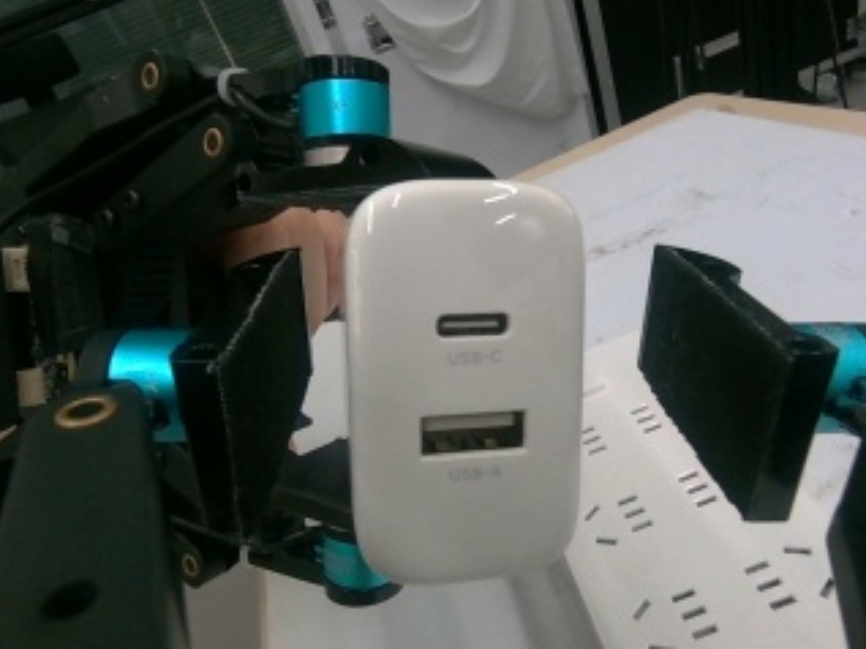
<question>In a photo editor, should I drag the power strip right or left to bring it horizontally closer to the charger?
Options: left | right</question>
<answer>left</answer>
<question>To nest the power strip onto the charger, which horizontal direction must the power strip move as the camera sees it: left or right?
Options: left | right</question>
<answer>left</answer>
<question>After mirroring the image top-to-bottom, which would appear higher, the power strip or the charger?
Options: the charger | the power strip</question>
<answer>the power strip</answer>
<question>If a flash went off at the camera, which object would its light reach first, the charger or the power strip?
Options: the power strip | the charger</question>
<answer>the charger</answer>
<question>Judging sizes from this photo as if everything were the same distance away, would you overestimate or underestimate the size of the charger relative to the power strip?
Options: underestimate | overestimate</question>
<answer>overestimate</answer>
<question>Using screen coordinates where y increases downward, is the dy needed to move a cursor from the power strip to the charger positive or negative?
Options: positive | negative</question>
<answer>negative</answer>
